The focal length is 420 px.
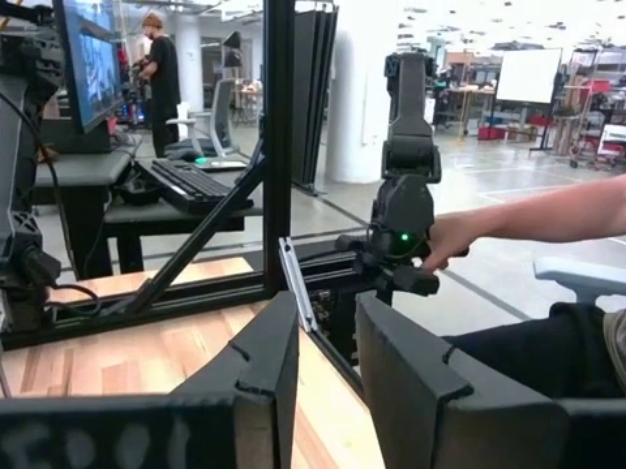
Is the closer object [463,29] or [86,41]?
[86,41]

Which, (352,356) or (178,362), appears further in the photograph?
(352,356)

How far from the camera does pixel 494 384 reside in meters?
0.064

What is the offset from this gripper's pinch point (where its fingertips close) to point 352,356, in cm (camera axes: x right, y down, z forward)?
(7.1, 21.4, 70.5)

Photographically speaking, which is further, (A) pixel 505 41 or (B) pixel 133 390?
(A) pixel 505 41

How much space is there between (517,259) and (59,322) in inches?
118.33

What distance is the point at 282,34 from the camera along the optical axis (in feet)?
1.807

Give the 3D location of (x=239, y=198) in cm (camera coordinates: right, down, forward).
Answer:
(-10.9, -5.3, 62.1)

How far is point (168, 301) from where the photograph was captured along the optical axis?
2.086ft

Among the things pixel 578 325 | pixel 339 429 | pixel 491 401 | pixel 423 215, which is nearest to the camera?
pixel 491 401

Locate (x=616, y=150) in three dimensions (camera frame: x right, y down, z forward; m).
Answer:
(3.155, -0.877, 4.521)

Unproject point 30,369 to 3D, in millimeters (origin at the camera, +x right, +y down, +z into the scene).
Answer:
(-353, 169, 505)

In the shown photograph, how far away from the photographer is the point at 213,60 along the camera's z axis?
4297 millimetres

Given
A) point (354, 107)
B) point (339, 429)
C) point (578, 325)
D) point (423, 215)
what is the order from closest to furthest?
point (339, 429)
point (423, 215)
point (578, 325)
point (354, 107)

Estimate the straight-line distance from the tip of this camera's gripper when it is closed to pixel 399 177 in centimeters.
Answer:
49.6

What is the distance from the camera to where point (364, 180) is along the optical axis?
14.056 feet

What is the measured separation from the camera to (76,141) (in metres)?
0.989

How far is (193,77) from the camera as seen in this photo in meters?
4.214

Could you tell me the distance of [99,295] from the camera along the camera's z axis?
0.673 meters

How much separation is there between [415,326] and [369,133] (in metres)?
4.177

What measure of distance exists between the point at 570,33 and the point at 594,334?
4953mm

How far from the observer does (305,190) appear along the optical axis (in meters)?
4.151

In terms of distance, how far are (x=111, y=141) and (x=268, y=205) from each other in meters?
0.662

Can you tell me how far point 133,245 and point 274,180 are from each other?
51.3cm

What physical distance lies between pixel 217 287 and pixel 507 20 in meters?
5.082

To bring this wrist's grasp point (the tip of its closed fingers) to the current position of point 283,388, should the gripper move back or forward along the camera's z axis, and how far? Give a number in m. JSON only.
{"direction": "back", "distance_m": 0.039}

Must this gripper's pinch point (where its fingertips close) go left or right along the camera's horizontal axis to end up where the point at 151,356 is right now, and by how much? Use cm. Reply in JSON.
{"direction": "left", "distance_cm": 21.8}
